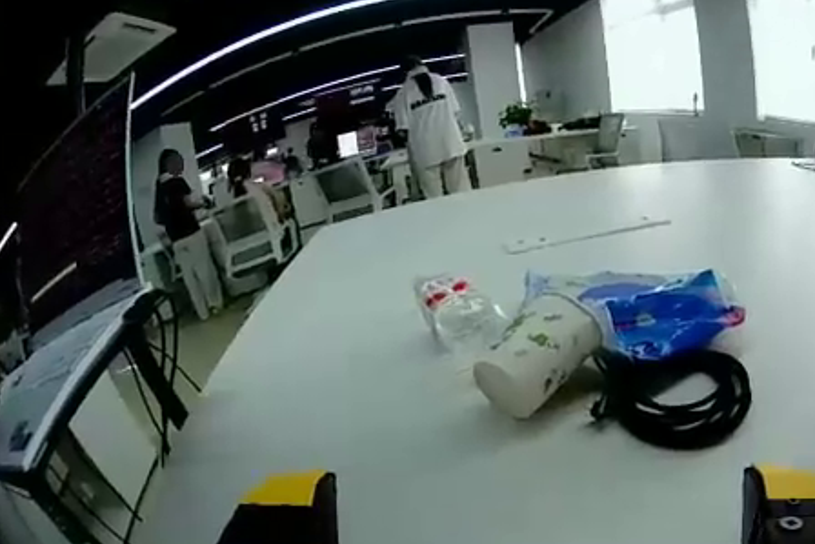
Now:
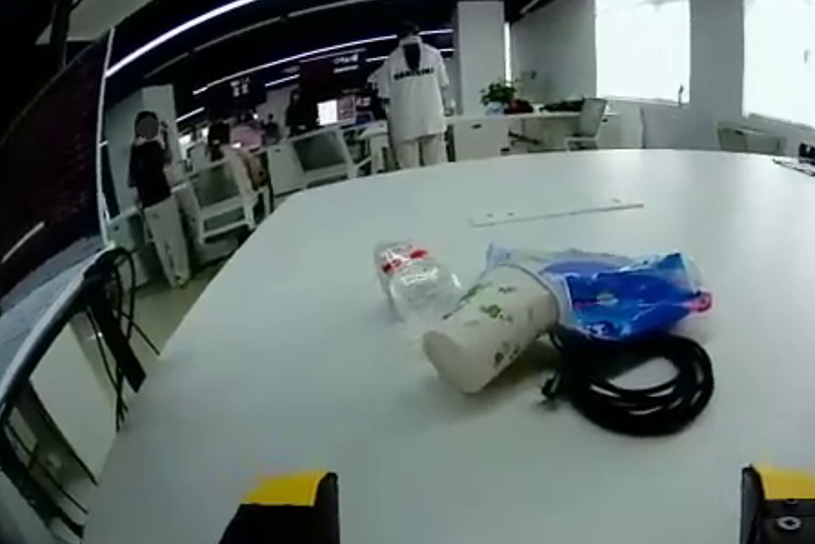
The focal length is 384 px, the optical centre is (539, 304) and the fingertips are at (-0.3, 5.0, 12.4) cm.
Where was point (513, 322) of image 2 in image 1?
[560, 349]
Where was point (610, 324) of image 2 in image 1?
[650, 344]
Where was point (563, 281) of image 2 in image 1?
[603, 305]
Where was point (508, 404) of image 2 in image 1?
[558, 427]
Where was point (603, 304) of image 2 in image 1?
[642, 325]
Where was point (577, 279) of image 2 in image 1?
[616, 303]
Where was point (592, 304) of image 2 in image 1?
[633, 326]
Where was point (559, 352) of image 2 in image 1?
[604, 374]
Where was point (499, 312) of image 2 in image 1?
[546, 340]
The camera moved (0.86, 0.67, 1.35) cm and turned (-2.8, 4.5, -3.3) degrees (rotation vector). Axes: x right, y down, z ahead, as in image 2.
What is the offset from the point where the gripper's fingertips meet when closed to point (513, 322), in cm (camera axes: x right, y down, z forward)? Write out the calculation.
In image 1: (560, 349)
Lens distortion: too large to triangulate
Depth ≈ 25.1 cm
Right of the camera = (x − centre x) × depth / focal length = (513 − 539) × 25.1 / 384 = -1.7 cm
Down from the camera = (y − centre y) × depth / focal length = (322 − 304) × 25.1 / 384 = 1.2 cm
From the fingertips = (right, down, depth) − fingertips = (-1.7, 1.2, 25.1) − (-0.3, 5.0, 12.4) = (-1.4, -3.8, 12.7) cm
Would the fingertips close on that exact spot? no
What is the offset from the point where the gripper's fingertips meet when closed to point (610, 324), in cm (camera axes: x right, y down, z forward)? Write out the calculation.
In image 1: (650, 344)
Lens distortion: small
Without the rotation = (650, 344) rotated by (2.8, -4.5, 3.3) degrees = (616, 330)
Parallax in x = 616 − 610 = 6 px, too small to triangulate
Depth ≈ 27.5 cm
Right of the camera = (x − centre x) × depth / focal length = (610 − 539) × 27.5 / 384 = 5.1 cm
Down from the camera = (y − centre y) × depth / focal length = (324 − 304) × 27.5 / 384 = 1.4 cm
From the fingertips = (right, down, depth) − fingertips = (5.1, 1.4, 27.5) − (-0.3, 5.0, 12.4) = (5.4, -3.6, 15.1) cm
Would the fingertips close on that exact spot? no
